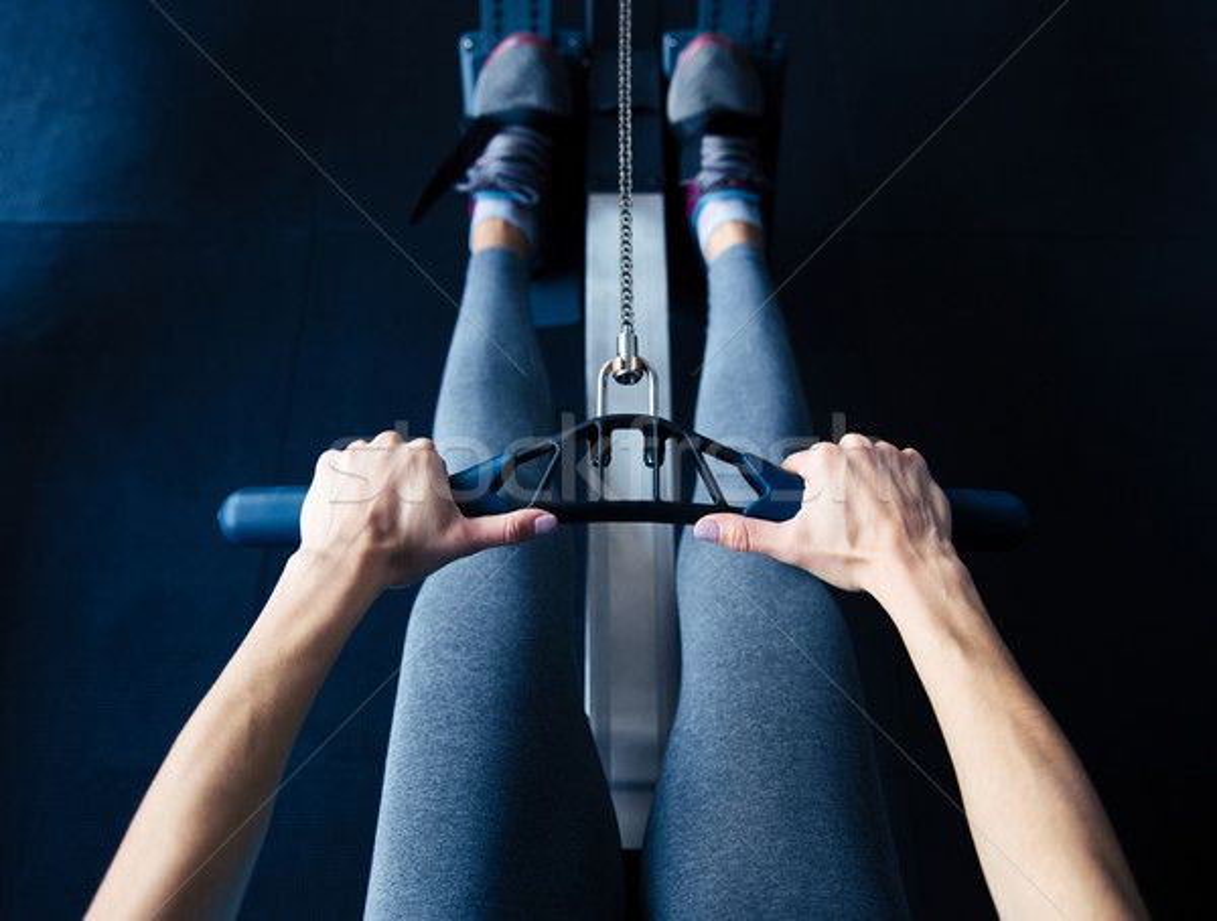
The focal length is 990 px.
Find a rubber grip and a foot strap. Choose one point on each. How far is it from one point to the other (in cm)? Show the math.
Rubber grip: pixel (966, 510), depth: about 58.2 cm
Foot strap: pixel (477, 147), depth: about 99.9 cm
Difference in the image plane: about 48.8 cm
Depth difference = 99.9 - 58.2 = 41.7 cm
Total distance = sqrt(difference in the image plane^2 + depth difference^2) = sqrt(48.8^2 + 41.7^2) = 64.2 cm
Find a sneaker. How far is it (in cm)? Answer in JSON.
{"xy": [717, 120], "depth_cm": 99.4}
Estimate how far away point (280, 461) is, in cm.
106.6
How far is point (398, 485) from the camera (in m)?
0.57
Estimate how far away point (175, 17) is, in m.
1.36
